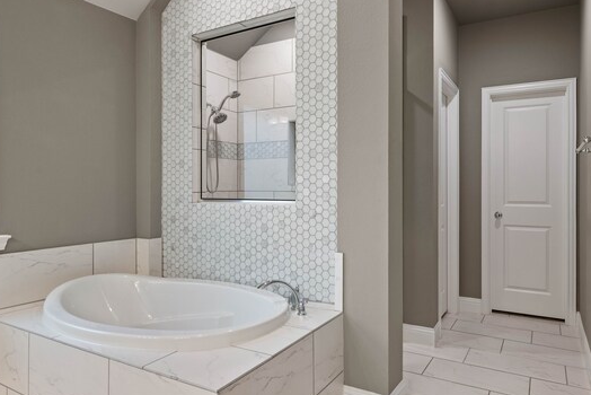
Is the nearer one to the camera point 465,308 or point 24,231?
point 24,231

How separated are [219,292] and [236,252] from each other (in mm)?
320

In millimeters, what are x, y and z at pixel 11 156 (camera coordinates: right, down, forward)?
(-1561, -227, 2304)

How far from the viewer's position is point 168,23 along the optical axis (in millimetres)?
2964

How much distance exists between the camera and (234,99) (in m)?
2.84

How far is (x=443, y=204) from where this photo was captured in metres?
3.60

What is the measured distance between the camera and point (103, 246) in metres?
2.80

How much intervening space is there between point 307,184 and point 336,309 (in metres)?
0.69

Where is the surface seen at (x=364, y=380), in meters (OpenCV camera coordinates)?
(0.35, 0.93, 2.16)

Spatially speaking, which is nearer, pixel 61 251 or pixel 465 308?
pixel 61 251

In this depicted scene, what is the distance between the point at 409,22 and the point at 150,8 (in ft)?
6.13

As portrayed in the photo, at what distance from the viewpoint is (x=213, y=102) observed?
2.88m

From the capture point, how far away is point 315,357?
193cm

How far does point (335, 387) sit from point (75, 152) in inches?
81.0

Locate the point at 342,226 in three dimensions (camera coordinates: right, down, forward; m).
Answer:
(0.24, 0.15, 2.22)

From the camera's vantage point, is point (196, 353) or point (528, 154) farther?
point (528, 154)

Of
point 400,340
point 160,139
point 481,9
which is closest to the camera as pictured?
point 400,340

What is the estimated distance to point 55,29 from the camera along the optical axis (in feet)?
8.19

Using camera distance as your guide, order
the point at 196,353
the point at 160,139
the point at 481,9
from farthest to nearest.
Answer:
the point at 481,9 → the point at 160,139 → the point at 196,353

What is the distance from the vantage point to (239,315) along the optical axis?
2.30 m

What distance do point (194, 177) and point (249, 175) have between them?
1.36 feet

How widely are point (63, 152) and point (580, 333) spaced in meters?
3.95

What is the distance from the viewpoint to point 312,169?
2.33m
